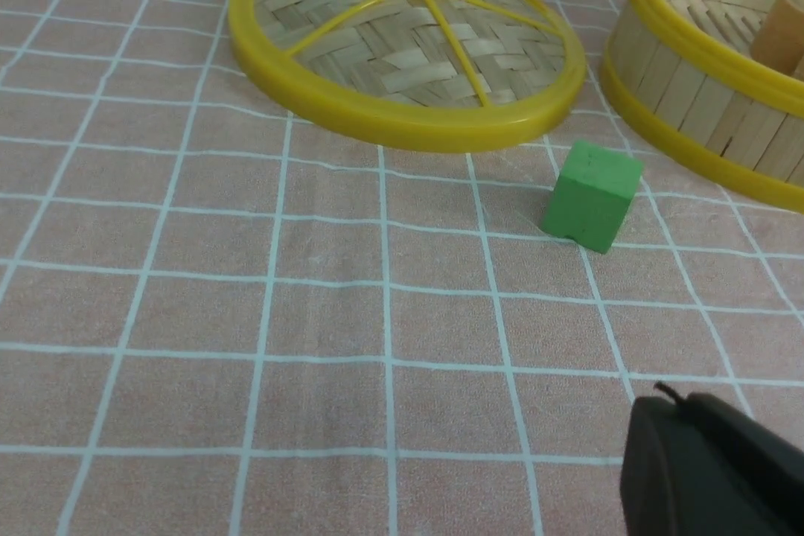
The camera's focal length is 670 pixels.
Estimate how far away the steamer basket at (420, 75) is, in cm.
40.0
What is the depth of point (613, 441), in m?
0.247
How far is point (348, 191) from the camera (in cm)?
32.4
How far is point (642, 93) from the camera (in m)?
0.398
